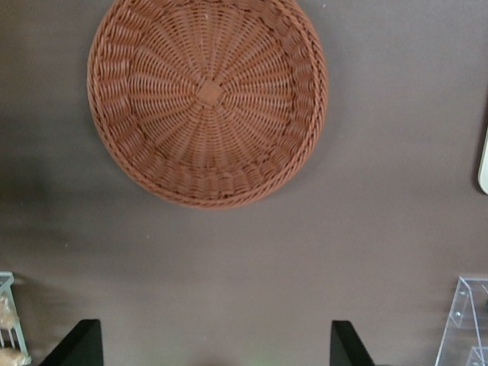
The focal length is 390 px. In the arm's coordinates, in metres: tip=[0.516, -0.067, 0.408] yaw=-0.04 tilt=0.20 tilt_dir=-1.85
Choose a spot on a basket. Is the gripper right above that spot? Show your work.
Basket: pixel (208, 81)
Spot straight below the gripper: (251, 138)
Gap right in the picture ~ -0.054 m
Gap up in the picture ~ 0.076 m
Picture right, in the arm's axes = (cos(yaw), sin(yaw)) = (cos(-0.04), sin(-0.04)) = (0.999, -0.040)
Picture up, in the arm's axes = (-sin(yaw), cos(yaw)) = (0.040, 0.999)
Move = gap right * picture right + gap up * picture up = -0.054 * (0.999, -0.040) + 0.076 * (0.040, 0.999) = (-0.051, 0.078) m
Target = tip + move = (0.516, -0.067) + (-0.051, 0.078) = (0.465, 0.011) m
Distance to move = sqrt((-0.051)**2 + 0.078**2) = 0.093 m
Lined up (within 0.02 m)? 0.093 >= 0.02, so no
